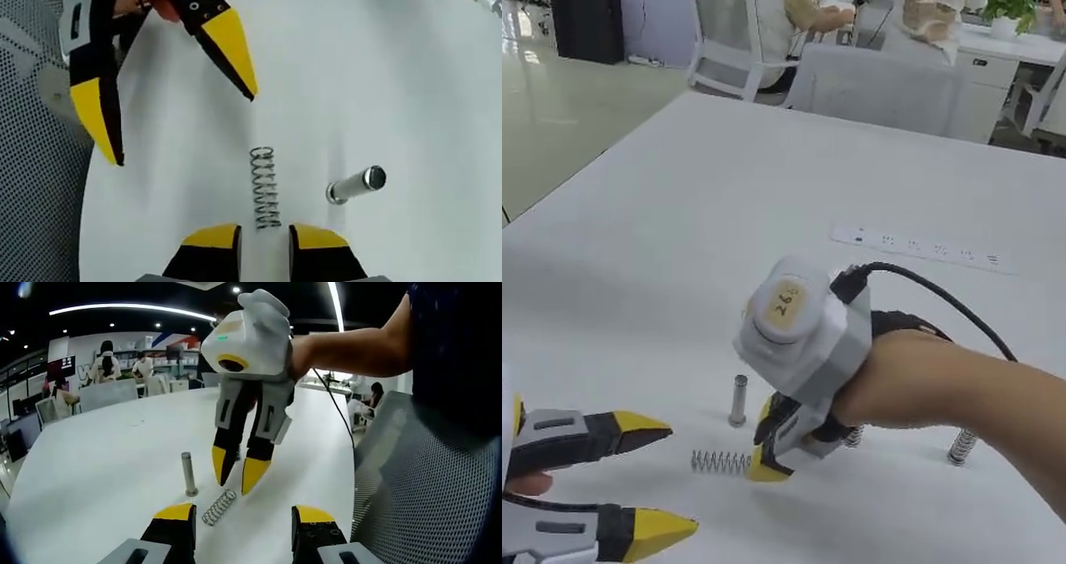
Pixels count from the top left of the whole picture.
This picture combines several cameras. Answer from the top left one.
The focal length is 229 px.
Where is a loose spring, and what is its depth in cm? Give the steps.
Pixel: (264, 186)
Opposite edges: (260, 146), (268, 228)
Size in pixels = √((268 − 260)² + (228 − 146)²) = 82 px
Actual size ≈ 5.6 cm
Depth = focal length × actual size / size in pixels = 229 × 5.6 / 82 = 15.6 cm
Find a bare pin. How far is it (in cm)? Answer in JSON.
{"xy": [356, 186], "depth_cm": 9.8}
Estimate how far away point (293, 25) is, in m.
0.210
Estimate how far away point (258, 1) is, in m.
0.227
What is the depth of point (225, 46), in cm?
10.8
